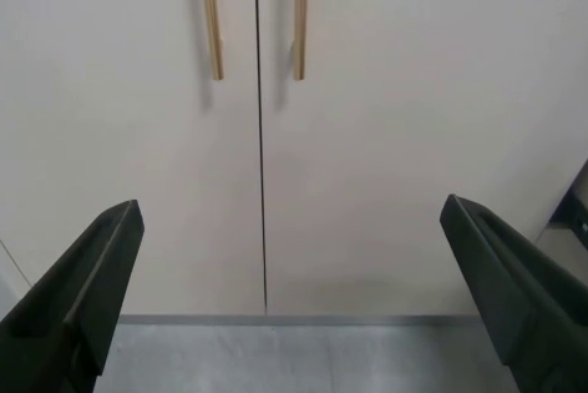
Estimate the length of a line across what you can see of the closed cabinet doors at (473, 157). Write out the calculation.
True span ≈ 35.7 cm
Endpoints: (264, 157), (587, 157)
Span in pixels = 587 - 264 = 323 px
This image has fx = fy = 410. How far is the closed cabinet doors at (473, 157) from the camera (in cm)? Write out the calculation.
Depth = focal length × true span / span in pixels = 410 × 35.7 / 323 = 45.3 cm
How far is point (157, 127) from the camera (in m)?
0.404
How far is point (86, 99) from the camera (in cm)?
38.3
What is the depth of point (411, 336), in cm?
72.3
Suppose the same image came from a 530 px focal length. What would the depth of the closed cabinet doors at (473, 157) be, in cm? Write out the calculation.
Depth = focal length × true span / span in pixels = 530 × 35.7 / 323 = 58.6 cm
